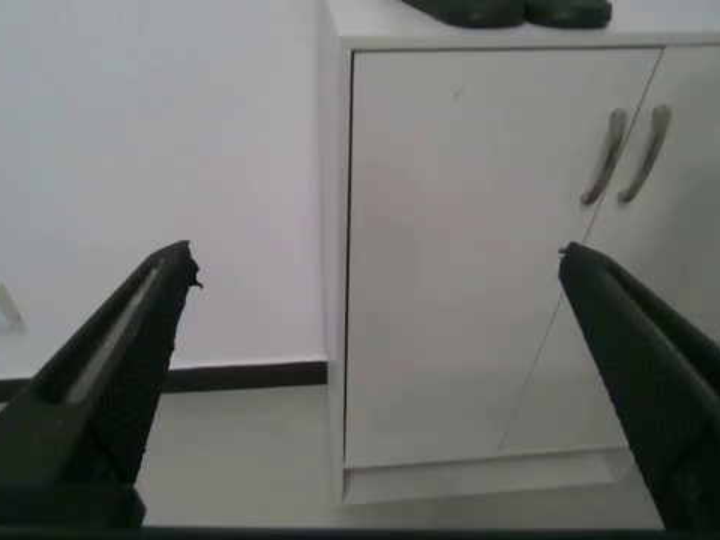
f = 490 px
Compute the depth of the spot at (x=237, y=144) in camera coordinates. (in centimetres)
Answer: 62.1 cm.
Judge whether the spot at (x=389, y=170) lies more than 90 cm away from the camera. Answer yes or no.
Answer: No.
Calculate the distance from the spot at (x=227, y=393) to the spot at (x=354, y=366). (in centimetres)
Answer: 43.9 cm.
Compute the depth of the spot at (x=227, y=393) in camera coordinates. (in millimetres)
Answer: 887 mm.
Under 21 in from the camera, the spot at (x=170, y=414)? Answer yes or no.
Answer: No.
